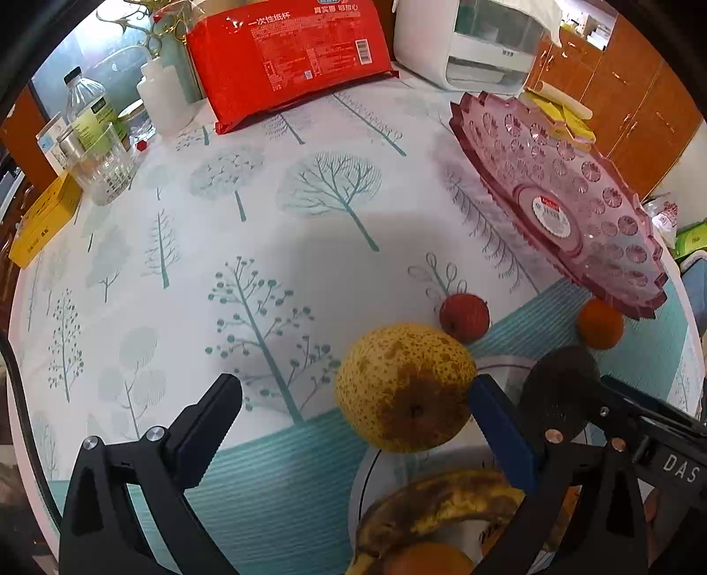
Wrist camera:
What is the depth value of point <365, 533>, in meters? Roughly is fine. 0.10
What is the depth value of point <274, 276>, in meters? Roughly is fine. 0.19
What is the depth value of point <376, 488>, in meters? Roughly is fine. 0.14
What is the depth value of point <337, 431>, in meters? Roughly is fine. 0.15
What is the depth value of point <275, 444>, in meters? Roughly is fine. 0.14
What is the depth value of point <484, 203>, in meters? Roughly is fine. 0.23
